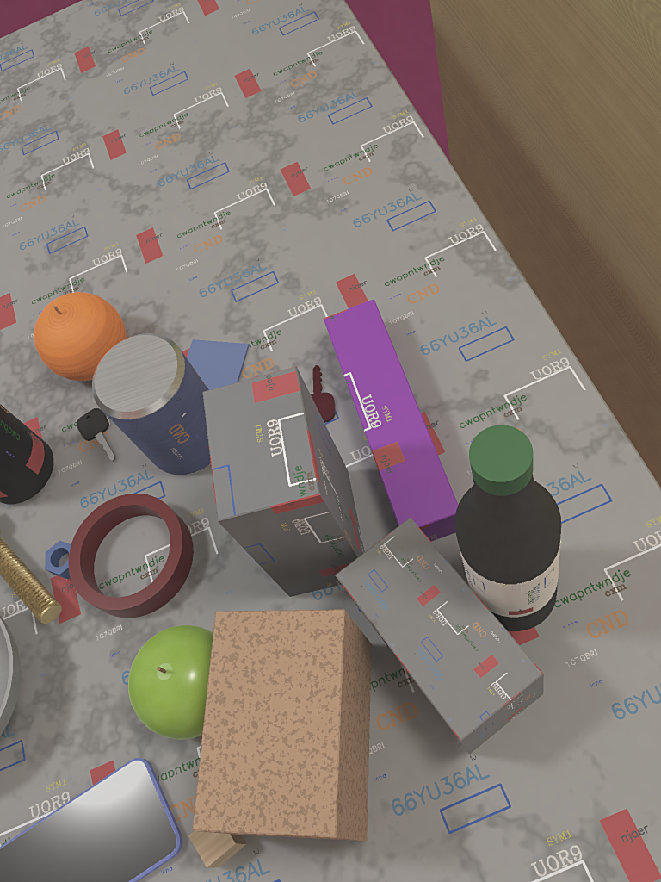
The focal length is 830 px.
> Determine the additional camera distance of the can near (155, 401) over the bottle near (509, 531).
about 16.4 centimeters
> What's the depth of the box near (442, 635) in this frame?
about 52.3 centimeters
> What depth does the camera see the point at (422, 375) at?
about 69.3 centimeters
